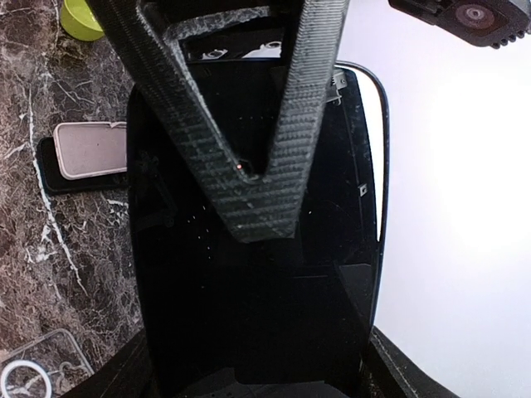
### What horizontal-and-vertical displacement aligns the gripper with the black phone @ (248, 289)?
left: 0 cm, up: 3 cm

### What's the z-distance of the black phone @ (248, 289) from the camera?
8 cm

